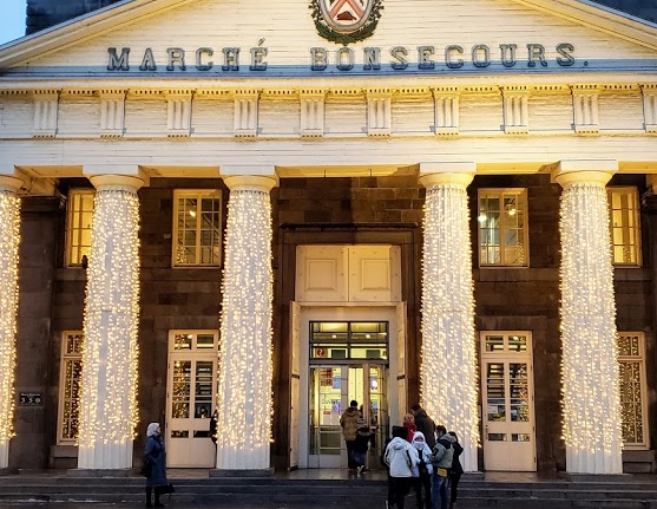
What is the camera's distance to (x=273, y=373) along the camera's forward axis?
81.2ft

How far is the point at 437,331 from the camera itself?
21.7 metres

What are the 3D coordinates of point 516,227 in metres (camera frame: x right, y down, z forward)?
(5.04, -0.73, 25.85)

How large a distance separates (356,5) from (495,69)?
11.7 ft

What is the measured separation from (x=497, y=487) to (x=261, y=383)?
5.63 metres

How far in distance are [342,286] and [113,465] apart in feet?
25.6

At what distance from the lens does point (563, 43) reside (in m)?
22.3

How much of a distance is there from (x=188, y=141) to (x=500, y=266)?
8.99 meters

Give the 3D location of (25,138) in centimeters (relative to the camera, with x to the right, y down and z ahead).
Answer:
(-711, -271, 2245)

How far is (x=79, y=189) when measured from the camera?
85.2 feet

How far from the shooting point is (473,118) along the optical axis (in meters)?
22.2

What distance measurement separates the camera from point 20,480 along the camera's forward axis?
68.3 ft

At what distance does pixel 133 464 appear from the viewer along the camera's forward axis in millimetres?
24256

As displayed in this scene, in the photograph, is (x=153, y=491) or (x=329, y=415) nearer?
(x=153, y=491)

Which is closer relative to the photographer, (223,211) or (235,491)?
(235,491)

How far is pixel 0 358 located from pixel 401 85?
11122 millimetres

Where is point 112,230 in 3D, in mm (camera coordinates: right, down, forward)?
(-5003, -545, 22185)

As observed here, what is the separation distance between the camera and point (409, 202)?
2572cm

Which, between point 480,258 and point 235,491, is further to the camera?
point 480,258

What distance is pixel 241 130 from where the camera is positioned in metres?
22.3

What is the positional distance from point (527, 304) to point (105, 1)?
14.6m
